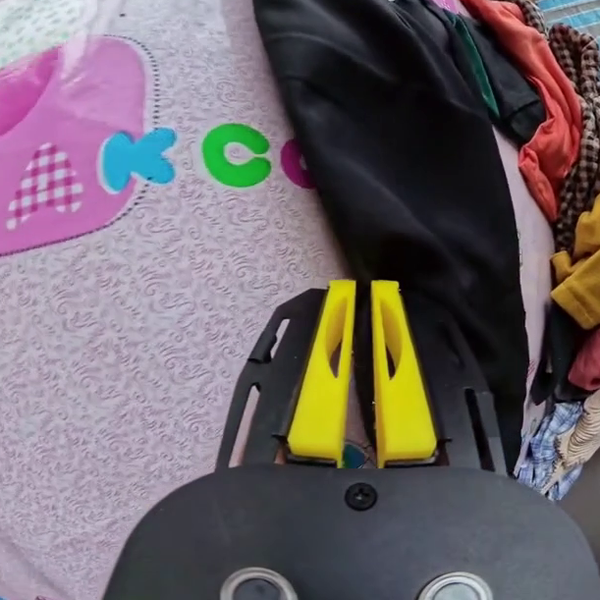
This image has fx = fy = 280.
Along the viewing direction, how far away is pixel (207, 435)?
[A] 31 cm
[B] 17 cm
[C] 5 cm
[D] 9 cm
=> [B]
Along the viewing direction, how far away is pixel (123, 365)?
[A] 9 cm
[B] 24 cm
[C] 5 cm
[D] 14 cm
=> [D]
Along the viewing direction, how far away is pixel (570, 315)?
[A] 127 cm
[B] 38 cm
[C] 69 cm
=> [B]
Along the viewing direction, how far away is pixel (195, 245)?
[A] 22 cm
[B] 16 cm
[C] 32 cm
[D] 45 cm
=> [B]
